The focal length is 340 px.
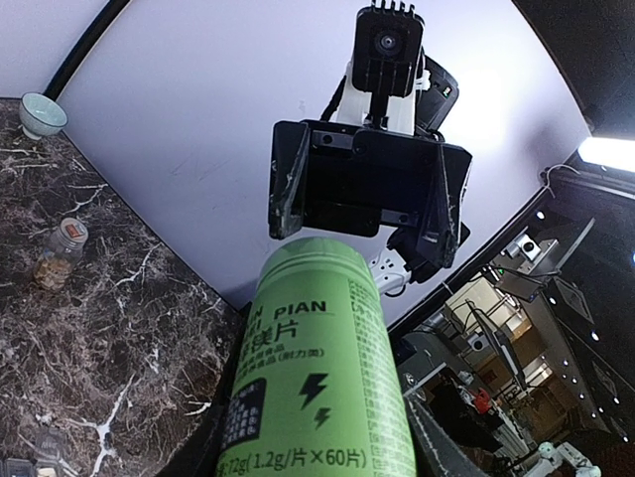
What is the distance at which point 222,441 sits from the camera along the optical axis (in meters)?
0.070

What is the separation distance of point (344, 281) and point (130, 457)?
0.355 m

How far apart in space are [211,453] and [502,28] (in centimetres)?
84.8

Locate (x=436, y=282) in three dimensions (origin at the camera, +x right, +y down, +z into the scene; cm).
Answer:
(29.3, 9.8, 74.6)

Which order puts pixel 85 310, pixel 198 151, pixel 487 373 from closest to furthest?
pixel 85 310, pixel 198 151, pixel 487 373

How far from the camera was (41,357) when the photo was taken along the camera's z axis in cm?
28.1

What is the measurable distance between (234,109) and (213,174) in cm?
14.2

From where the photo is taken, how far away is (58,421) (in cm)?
24.7

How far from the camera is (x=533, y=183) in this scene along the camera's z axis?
2.214 ft

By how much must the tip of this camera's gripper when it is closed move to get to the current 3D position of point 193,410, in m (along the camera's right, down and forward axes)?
(-0.162, 0.182, 0.321)

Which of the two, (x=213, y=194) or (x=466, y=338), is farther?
(x=466, y=338)

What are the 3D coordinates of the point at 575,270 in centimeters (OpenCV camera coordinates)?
(383.3, 43.8, 383.2)

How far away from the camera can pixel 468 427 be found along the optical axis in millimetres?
2774

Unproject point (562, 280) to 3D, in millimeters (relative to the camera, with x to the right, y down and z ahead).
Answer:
(4003, 639, 4330)

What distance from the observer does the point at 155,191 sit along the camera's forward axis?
0.703 meters

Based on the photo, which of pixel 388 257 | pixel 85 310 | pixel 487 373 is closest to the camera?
pixel 85 310

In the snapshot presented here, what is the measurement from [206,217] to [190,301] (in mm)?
202

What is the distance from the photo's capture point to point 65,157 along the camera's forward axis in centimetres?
55.1

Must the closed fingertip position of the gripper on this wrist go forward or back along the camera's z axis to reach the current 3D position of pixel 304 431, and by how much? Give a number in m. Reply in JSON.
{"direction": "back", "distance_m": 0.034}

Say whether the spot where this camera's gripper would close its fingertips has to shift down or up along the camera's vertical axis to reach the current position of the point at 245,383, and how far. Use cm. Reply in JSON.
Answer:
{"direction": "up", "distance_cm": 1.9}

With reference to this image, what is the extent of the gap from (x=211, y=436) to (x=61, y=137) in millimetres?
762

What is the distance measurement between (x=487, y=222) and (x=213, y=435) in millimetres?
774

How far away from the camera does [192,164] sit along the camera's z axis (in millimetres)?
686

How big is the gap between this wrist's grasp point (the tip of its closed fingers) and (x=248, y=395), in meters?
0.032

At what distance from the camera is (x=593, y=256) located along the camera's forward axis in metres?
3.305

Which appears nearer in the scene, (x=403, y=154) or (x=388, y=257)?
(x=403, y=154)

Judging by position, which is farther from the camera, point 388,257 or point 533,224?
point 533,224
